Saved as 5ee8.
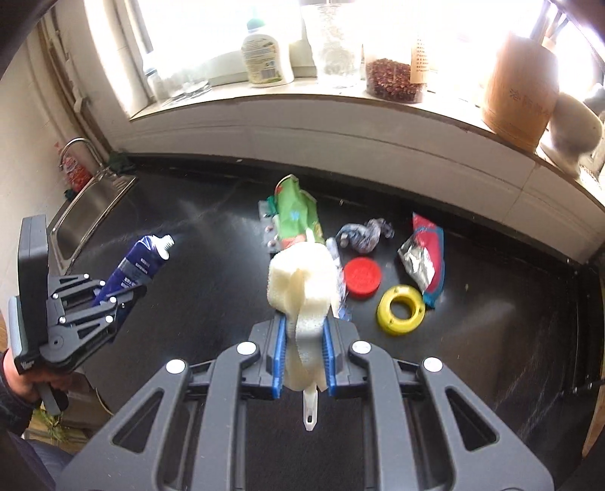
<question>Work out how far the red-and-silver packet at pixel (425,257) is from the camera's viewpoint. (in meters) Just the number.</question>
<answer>0.261</answer>
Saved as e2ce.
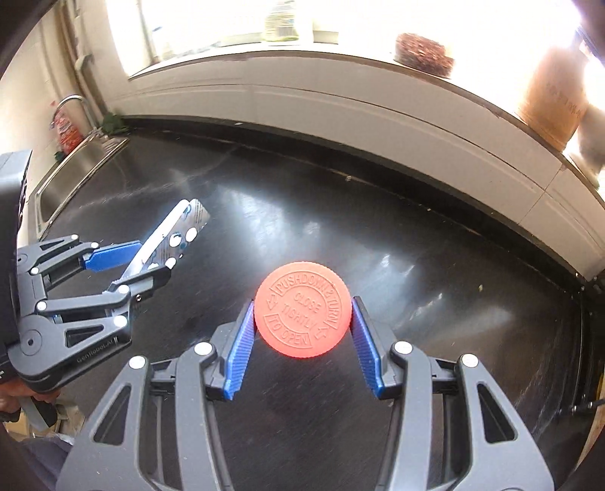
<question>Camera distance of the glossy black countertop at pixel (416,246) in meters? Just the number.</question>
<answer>0.261</answer>
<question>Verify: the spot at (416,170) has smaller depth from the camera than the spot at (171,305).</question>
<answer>no</answer>
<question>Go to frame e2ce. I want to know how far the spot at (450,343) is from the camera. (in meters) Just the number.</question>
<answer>0.196</answer>
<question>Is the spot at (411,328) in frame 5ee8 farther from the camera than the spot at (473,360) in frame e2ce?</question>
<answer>yes</answer>
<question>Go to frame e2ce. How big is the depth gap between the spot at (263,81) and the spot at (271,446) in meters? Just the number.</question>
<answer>0.121</answer>
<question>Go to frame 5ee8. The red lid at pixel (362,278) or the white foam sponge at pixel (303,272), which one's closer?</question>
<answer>white foam sponge</answer>
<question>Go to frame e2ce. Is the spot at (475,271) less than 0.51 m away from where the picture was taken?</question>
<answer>yes</answer>
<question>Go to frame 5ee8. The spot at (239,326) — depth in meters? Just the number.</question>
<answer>0.281</answer>
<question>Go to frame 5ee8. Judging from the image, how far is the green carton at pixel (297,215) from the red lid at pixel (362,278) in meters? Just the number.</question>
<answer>0.115</answer>
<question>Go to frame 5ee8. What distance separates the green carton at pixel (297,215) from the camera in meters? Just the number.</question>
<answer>0.301</answer>
